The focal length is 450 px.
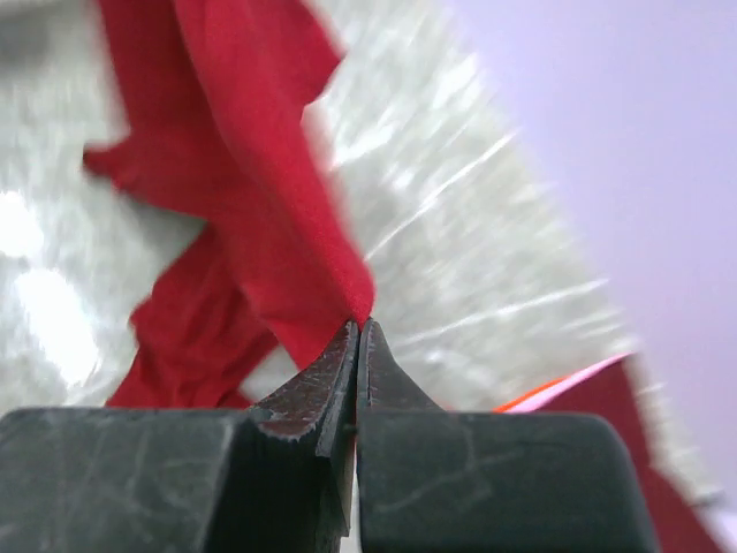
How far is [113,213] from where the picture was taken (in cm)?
46.2

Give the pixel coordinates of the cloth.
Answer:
(253, 196)

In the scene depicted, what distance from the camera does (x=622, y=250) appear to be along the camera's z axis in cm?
59.2

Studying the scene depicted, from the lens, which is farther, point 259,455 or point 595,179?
point 595,179

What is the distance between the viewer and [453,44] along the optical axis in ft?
2.04

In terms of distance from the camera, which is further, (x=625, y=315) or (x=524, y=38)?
(x=625, y=315)

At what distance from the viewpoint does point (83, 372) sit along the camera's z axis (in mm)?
429

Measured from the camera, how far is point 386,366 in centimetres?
10.1

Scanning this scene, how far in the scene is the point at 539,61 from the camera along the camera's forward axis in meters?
0.57

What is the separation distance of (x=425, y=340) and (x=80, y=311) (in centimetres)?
36.2

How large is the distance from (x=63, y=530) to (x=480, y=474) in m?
0.03

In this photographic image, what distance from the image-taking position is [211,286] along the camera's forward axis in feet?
1.50

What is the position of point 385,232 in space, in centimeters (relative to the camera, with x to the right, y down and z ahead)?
(0.9, -5.0, 54.3)

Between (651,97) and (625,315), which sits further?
(625,315)

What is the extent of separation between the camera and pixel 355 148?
55.2 cm

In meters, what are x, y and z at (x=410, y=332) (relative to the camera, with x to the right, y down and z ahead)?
(0.038, 0.068, 0.529)

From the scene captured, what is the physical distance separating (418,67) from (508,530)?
64.4 cm

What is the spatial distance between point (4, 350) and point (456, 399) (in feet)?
1.51
